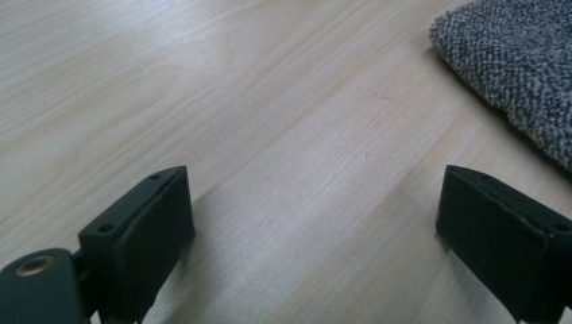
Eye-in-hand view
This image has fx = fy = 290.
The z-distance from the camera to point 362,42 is 0.15 metres.
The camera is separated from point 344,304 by 0.09 metres.
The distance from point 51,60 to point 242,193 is 0.12 metres.
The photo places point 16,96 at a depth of 0.13 metres.
